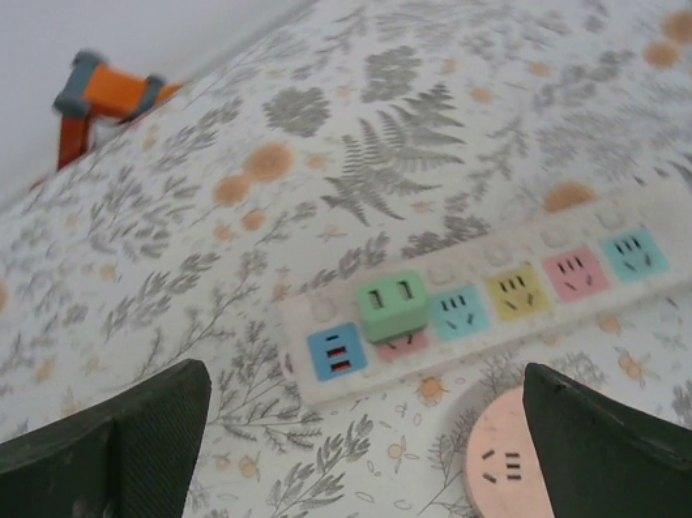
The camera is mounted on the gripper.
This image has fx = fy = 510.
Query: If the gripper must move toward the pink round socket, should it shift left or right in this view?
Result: right
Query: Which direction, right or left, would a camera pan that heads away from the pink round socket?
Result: left
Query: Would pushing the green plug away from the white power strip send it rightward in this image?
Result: no
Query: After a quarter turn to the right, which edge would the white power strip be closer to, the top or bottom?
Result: bottom
